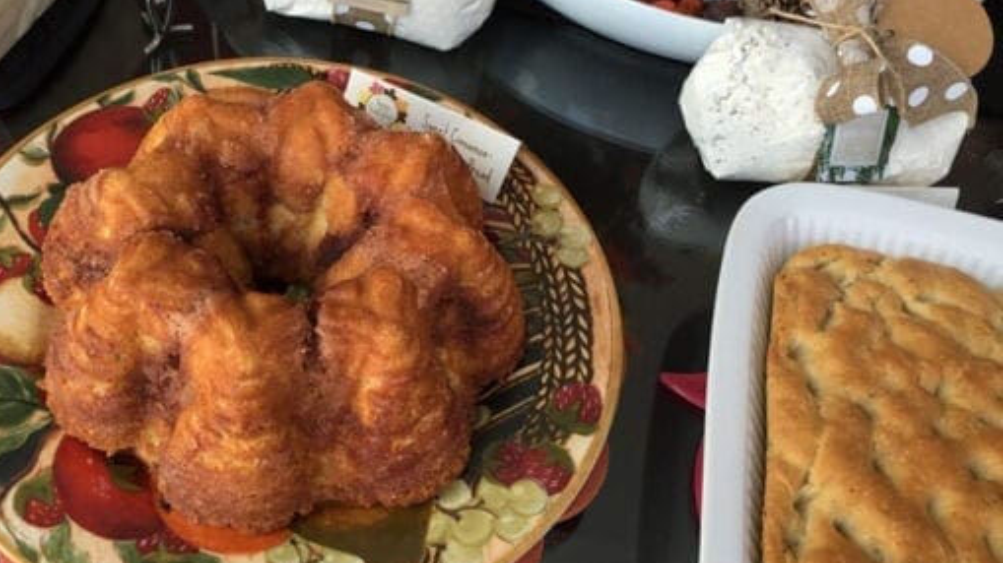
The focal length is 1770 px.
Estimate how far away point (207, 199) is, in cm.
86.9
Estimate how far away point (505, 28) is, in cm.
111.8
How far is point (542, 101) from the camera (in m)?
1.082
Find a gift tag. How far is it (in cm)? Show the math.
Position in the image: (438, 121)
Edge pixels: (349, 77), (509, 168)
Size in pixels = √((509 − 349)² + (168 − 77)²) = 184 px
Physical size ≈ 10.1 cm
Depth = focal length × physical size / size in pixels = 1770 × 10.1 / 184 = 97.2 cm
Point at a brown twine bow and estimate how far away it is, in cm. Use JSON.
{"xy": [875, 56], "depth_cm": 96.0}
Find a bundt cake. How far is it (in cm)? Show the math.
Position in the image: (276, 310)
Edge pixels: (48, 290), (521, 325)
Size in pixels = √((521 − 48)² + (325 − 290)²) = 474 px
Physical size ≈ 22.3 cm
Depth = focal length × physical size / size in pixels = 1770 × 22.3 / 474 = 83.3 cm
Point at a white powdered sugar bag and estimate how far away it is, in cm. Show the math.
Position in the image: (783, 113)
Edge pixels: (686, 79), (952, 158)
Size in pixels = √((952 − 686)² + (158 − 79)²) = 277 px
Physical size ≈ 15.4 cm
Depth = focal length × physical size / size in pixels = 1770 × 15.4 / 277 = 98.4 cm
